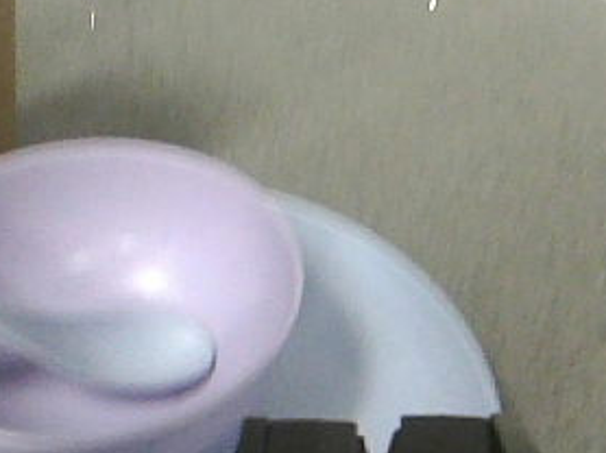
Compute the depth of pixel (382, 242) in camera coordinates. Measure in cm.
I'd say 45.7 centimeters.
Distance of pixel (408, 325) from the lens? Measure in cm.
Roughly 39.6 centimeters from the viewpoint.
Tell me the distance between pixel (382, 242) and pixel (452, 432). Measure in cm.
Just about 34.7 centimeters.
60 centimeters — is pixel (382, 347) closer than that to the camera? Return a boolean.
True
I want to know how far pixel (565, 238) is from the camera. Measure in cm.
Its depth is about 46.9 centimeters.
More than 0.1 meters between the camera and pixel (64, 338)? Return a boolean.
True
